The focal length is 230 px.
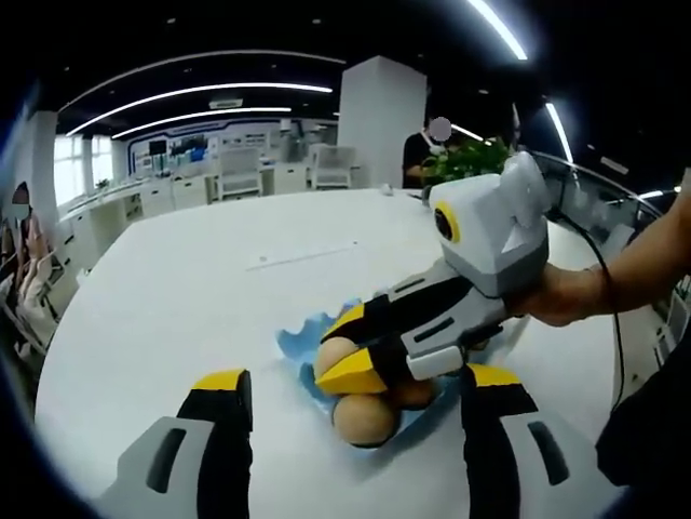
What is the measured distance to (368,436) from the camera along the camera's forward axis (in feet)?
0.387

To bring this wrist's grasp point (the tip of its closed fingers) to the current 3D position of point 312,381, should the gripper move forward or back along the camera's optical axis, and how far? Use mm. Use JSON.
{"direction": "forward", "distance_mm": 50}

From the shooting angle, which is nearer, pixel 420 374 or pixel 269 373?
pixel 420 374

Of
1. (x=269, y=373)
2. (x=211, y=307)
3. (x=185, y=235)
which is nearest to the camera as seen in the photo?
(x=269, y=373)

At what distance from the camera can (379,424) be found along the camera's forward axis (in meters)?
0.123

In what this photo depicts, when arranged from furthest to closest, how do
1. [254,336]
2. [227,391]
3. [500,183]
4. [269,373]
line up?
1. [254,336]
2. [269,373]
3. [500,183]
4. [227,391]

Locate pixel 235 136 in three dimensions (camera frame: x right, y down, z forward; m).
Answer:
(-3.400, -3.683, 5.314)

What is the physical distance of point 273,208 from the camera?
2.458 ft

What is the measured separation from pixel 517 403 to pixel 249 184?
256.4cm

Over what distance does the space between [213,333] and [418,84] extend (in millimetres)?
4082

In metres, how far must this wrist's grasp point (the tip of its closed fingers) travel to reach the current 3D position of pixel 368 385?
0.030

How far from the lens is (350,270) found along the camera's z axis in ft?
1.302

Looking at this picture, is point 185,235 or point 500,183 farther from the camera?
point 185,235

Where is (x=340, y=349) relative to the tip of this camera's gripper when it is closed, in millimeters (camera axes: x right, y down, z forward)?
(-6, 14, 40)

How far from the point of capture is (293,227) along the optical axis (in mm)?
572

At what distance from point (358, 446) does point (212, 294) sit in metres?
0.292

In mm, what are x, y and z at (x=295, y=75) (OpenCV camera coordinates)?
(-1225, -4015, 3561)

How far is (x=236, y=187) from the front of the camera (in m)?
2.100

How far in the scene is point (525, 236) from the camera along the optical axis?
10.0 centimetres

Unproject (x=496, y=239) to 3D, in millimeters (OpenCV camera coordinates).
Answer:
(76, -13, 104)

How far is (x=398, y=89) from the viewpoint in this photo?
103.71 inches

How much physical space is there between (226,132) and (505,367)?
24.044 ft

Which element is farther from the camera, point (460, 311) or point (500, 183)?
point (460, 311)

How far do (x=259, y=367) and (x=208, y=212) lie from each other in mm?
705

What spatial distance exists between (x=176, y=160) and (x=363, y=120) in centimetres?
414.7

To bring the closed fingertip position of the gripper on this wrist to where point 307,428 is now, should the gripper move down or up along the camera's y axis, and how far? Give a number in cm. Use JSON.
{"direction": "down", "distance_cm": 8.8}

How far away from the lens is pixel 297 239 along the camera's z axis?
1.664 feet
